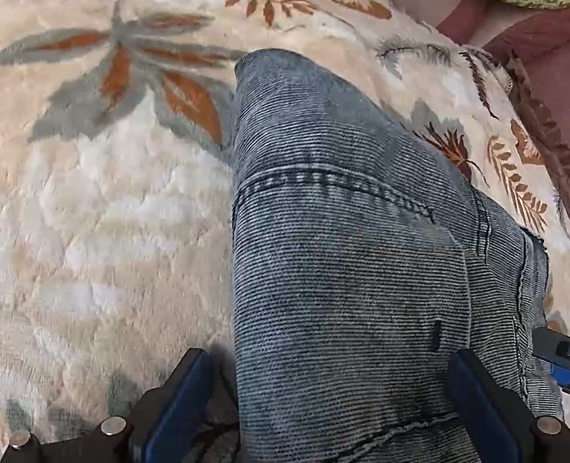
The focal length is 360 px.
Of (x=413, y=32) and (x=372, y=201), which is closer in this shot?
(x=372, y=201)

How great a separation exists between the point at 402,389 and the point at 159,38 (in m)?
0.215

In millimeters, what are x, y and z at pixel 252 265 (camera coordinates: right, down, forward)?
(-9, 9, 97)

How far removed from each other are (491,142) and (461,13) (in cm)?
37.2

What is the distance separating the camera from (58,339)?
0.303 ft

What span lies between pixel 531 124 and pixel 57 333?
74.8 cm

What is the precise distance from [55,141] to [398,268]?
0.143m

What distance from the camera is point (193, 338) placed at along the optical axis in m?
0.116

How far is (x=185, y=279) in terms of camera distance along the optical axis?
0.413 feet

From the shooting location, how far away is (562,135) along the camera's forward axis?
53.5cm

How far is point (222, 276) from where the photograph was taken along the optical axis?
13.4 centimetres

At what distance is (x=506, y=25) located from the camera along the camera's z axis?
21.51 inches

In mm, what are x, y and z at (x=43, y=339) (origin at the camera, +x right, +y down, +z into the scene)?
(-78, 31, 90)

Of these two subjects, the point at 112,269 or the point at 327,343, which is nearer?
the point at 327,343

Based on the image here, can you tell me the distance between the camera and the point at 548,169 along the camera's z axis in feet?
1.683

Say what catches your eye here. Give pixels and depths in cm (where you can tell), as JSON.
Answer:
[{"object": "blanket", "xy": [40, 209], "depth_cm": 10.8}, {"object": "pants", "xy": [353, 279]}]

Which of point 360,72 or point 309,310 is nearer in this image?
point 309,310

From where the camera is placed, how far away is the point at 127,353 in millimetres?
102
